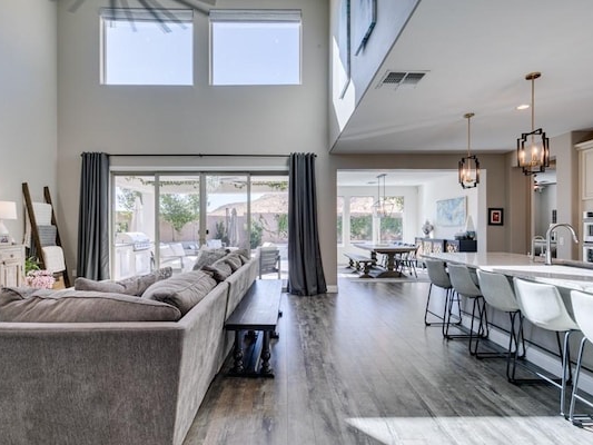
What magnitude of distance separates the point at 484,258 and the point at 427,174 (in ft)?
19.6

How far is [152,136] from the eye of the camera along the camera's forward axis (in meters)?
6.26

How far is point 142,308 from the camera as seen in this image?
1706 mm

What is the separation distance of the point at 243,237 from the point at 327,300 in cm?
207

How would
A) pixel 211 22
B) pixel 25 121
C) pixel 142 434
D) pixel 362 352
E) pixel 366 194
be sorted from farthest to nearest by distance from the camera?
1. pixel 366 194
2. pixel 211 22
3. pixel 25 121
4. pixel 362 352
5. pixel 142 434

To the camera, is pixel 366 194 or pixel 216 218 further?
pixel 366 194

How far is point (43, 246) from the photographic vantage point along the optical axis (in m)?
5.61

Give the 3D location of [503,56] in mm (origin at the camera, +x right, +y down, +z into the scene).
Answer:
(1624, -1308, 2771)

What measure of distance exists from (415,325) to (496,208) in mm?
3603

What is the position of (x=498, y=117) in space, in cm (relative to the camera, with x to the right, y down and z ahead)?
(251, -131, 439)

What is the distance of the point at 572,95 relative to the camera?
364cm

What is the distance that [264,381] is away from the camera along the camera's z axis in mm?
2731

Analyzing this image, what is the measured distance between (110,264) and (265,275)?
286 centimetres

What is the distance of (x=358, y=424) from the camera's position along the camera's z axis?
84.8 inches

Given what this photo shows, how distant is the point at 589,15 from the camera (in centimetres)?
222

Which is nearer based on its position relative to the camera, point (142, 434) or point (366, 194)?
point (142, 434)

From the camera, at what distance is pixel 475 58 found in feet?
9.22

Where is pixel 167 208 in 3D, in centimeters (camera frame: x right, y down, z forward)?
(-245, -26, 654)

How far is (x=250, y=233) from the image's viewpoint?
263 inches

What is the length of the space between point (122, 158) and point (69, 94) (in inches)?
59.3

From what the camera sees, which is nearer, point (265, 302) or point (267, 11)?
point (265, 302)

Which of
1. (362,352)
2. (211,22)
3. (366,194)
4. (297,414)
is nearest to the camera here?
(297,414)

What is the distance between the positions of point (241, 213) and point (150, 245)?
184 cm
